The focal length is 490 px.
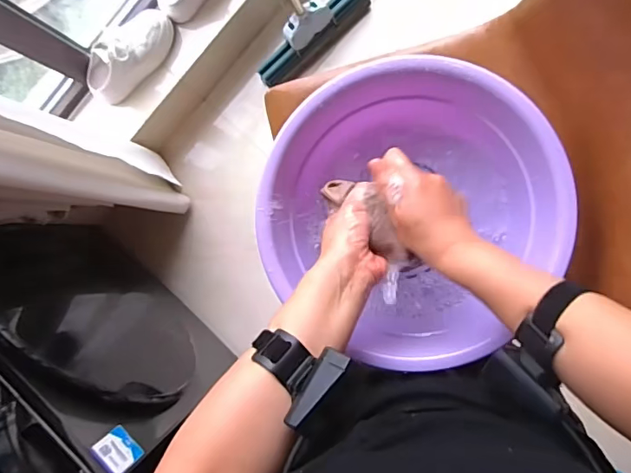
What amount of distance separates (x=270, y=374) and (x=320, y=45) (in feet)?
3.879

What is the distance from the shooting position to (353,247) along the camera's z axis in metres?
0.473

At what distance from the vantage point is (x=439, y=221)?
46.8 centimetres

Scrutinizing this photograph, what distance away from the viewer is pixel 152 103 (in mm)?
1391

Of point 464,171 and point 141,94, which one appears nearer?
point 464,171

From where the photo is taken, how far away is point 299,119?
53.6 cm

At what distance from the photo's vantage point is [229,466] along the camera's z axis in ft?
1.201

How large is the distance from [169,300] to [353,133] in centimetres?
100.1

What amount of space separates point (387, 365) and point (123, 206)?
3.415 feet

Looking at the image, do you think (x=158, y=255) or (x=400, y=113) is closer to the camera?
(x=400, y=113)

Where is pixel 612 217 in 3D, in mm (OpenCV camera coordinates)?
(296, -19, 483)

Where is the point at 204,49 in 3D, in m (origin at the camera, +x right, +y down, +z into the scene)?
(-0.312, -0.524, 1.379)

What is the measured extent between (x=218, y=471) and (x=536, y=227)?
0.403 m

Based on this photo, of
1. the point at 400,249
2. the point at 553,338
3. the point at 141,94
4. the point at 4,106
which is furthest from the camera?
the point at 141,94

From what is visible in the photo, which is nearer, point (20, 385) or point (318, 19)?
point (20, 385)

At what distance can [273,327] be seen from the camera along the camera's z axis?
43.9 centimetres

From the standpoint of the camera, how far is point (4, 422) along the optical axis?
694 millimetres

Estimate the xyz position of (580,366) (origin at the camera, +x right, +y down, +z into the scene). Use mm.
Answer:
(197, 97, 362)

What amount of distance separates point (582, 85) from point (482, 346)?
27.6 cm

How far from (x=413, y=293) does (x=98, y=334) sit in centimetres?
114.7

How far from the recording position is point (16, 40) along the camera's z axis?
3.668 ft

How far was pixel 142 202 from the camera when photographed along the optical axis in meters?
1.331

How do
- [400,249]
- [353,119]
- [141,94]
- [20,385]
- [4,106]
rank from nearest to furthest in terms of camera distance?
[400,249] → [353,119] → [20,385] → [4,106] → [141,94]
